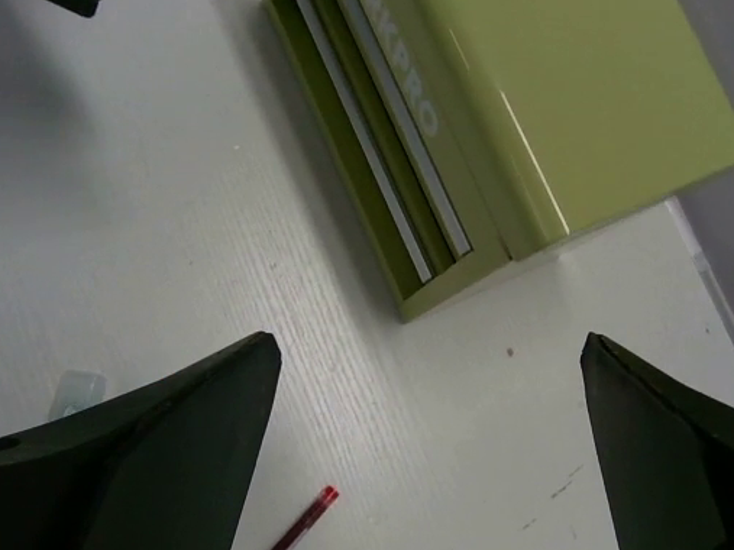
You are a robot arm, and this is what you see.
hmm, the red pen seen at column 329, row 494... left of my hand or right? left
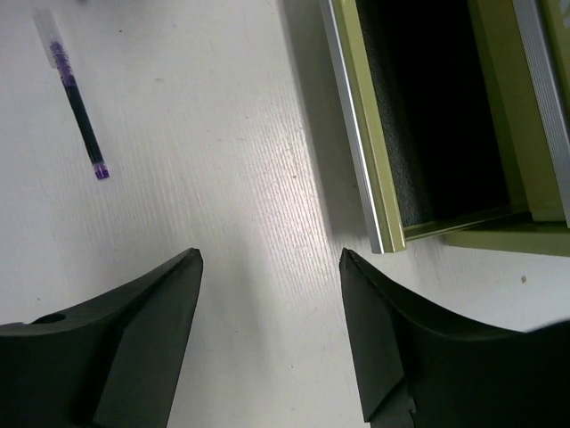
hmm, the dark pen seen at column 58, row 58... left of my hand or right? left
